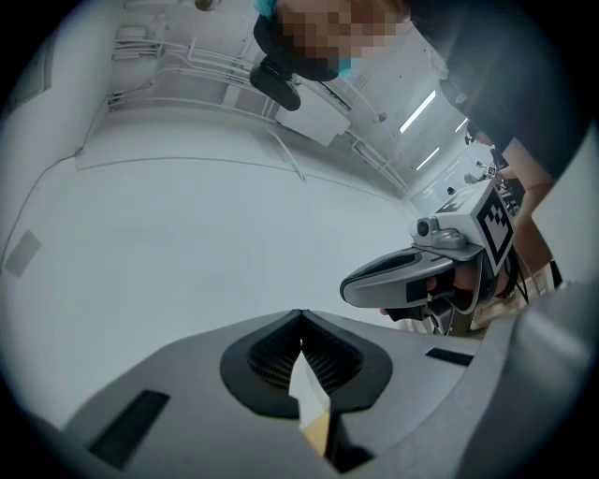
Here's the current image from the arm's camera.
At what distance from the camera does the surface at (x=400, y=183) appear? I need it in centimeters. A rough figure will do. I'd say 401 cm.
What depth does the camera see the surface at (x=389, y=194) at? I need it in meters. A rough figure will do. I'd estimate 3.72 m.
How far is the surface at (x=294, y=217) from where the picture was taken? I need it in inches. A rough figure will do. Its depth is about 34 in.
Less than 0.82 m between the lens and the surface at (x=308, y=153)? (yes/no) No.
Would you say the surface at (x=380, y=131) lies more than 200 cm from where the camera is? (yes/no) Yes.
